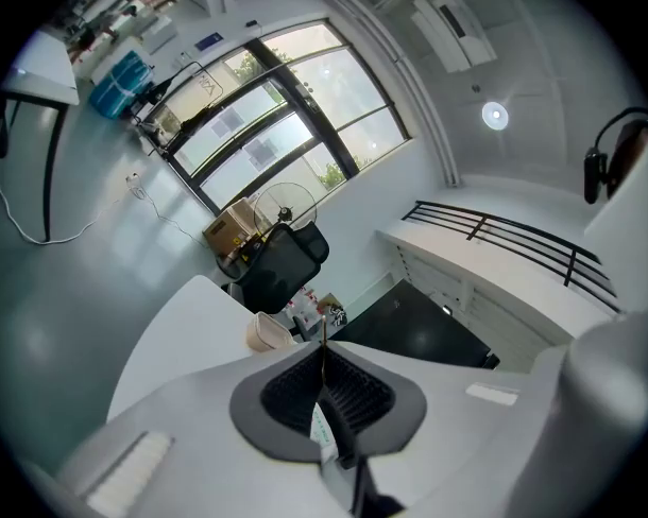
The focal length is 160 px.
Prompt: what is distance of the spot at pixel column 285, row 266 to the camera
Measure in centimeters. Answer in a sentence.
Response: Measured from the camera, the spot at pixel column 285, row 266 is 104.4 cm away.

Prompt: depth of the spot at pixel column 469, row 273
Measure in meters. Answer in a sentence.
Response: The distance between the lens and the spot at pixel column 469, row 273 is 1.547 m.

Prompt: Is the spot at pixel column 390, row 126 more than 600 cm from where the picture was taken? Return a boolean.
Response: False

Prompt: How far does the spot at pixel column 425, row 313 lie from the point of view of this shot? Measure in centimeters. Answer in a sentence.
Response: From the lens, the spot at pixel column 425, row 313 is about 39.9 cm away.

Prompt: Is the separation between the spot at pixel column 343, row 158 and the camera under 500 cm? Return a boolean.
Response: True

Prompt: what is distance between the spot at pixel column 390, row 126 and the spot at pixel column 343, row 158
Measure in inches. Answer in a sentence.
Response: Measured in 3D, the distance from the spot at pixel column 390, row 126 to the spot at pixel column 343, row 158 is 56.9 in.

